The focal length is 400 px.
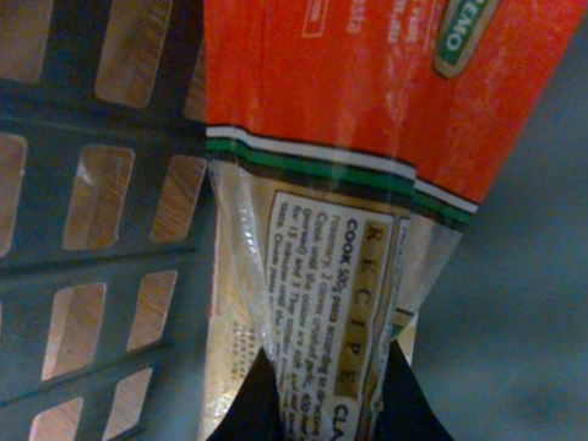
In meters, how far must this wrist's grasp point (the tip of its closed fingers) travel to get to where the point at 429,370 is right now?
0.035

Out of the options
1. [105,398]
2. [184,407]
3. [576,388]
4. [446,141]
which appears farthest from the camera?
[184,407]

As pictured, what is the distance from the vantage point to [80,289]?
10.4 cm

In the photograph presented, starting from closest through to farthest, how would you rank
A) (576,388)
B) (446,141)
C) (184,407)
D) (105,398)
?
(446,141), (576,388), (105,398), (184,407)

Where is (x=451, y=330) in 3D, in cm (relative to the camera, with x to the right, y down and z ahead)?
(4.4, 3.0, 10.6)

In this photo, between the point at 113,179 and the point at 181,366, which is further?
the point at 181,366

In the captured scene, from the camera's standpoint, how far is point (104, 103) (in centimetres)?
9.1

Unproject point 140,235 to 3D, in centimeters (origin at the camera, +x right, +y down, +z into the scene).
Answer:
(-4.1, 0.4, 11.1)

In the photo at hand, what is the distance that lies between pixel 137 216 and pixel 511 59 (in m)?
0.093

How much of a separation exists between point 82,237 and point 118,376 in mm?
51

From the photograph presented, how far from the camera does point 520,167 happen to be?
0.310 ft

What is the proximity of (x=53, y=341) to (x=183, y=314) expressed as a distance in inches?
1.53

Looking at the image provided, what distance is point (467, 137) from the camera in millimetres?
62

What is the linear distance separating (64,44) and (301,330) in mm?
71

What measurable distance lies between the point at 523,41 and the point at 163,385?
144 millimetres

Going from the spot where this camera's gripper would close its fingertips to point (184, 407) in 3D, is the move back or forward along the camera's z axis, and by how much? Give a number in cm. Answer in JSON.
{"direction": "forward", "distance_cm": 5.1}

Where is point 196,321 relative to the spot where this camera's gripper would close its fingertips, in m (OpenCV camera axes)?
(-0.041, 0.000, 0.042)

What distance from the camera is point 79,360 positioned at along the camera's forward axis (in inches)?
4.42

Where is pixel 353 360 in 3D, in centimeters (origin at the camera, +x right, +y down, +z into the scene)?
(0.9, 2.1, 5.9)

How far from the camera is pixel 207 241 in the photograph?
131mm

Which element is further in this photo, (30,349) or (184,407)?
(184,407)

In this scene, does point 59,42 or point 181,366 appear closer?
point 59,42

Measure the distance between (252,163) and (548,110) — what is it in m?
0.075

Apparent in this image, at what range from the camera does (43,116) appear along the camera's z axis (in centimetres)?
8.3

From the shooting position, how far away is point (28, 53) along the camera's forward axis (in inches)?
3.06

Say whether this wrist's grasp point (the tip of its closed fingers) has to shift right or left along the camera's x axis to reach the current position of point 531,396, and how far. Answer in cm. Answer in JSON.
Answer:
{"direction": "right", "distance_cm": 5.3}

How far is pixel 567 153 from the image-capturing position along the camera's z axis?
0.089m
